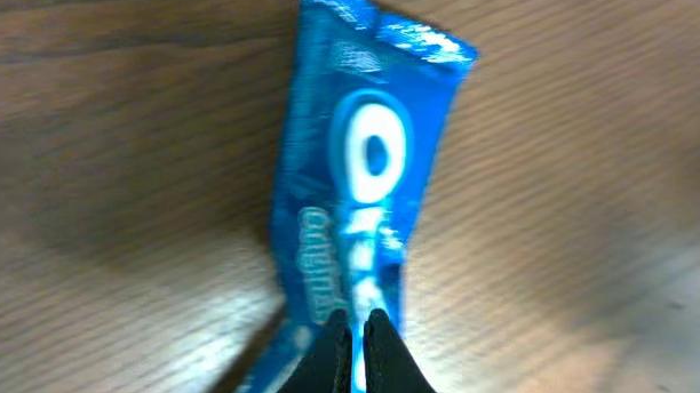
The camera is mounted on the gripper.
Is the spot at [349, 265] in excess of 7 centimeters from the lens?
Yes
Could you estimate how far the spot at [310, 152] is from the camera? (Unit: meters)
0.11 meters
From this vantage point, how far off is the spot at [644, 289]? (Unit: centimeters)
18 centimeters
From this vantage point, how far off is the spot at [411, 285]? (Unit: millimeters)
148 millimeters
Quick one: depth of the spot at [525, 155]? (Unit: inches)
6 inches
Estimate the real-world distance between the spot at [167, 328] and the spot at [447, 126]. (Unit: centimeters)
13 centimeters
